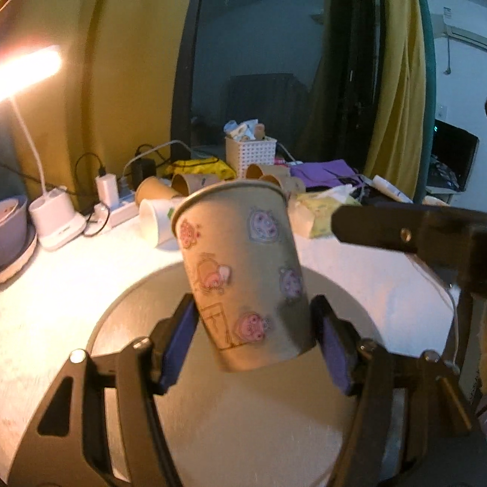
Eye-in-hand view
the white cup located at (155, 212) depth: 11.8 inches
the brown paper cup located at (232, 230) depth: 4.0 inches
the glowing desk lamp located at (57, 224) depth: 12.3 inches
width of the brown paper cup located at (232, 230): 2.1 inches
